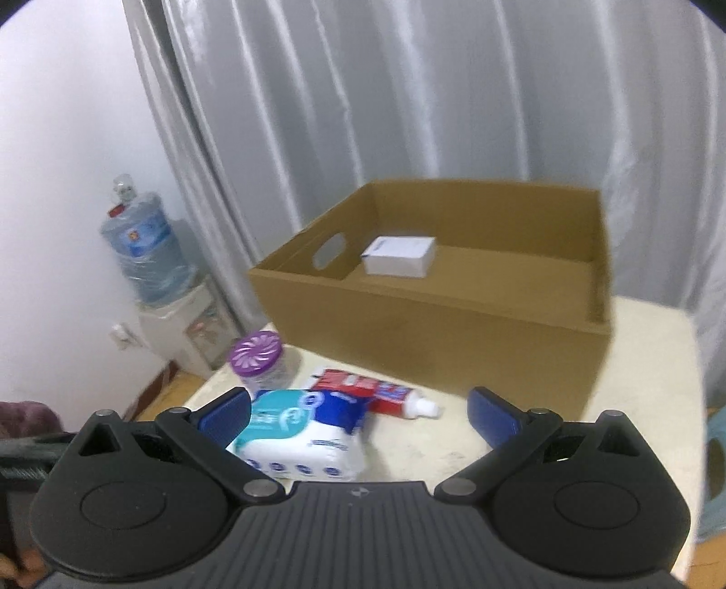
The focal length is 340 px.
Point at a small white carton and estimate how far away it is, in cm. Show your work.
Pixel: (399, 255)
Edge pixels: (361, 256), (434, 257)
Size in pixels = √((434 - 361)² + (257 - 256)²) = 73 px
True size ≈ 10.5 cm
Distance from the camera = focal length × true size / size in pixels = 340 × 10.5 / 73 = 48.9 cm
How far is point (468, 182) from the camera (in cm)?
44.2
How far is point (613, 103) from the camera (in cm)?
32.6
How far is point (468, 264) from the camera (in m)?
0.47
